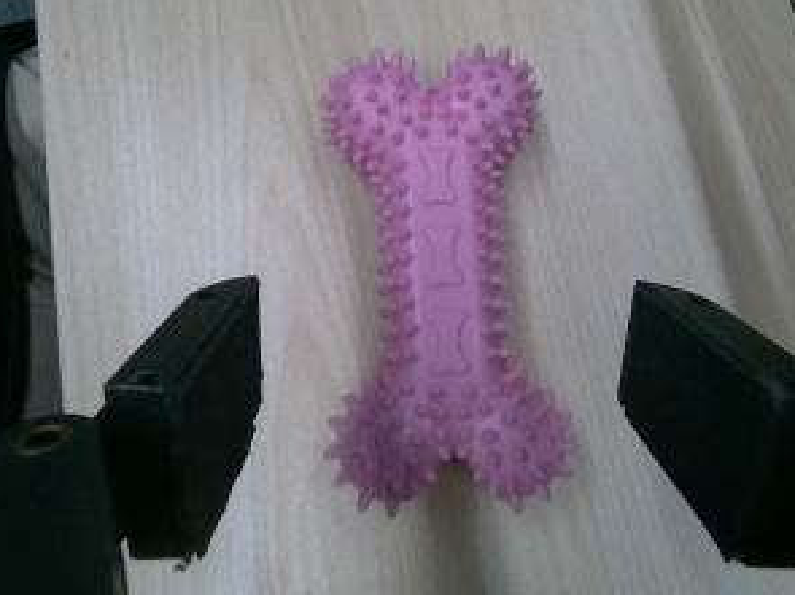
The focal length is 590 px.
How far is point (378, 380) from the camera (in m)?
0.140
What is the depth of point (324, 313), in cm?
16.8
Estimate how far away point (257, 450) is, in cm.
16.1
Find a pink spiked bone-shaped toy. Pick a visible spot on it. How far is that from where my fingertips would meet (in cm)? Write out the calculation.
Where the fingertips would meet: pixel (430, 305), depth ~ 11.2 cm
Pink spiked bone-shaped toy: pixel (451, 405), depth ~ 13.4 cm
Ahead = object depth - fingertip depth = 13.4 - 11.2 = 2.2 cm
Right of the fingertips ~ 0.6 cm
Down from the fingertips ~ 2.4 cm
Total distance = sqrt(ahead**2 + right**2 + down**2) = sqrt(2.2**2 + 0.6**2 + 2.4**2) = 3.3 cm
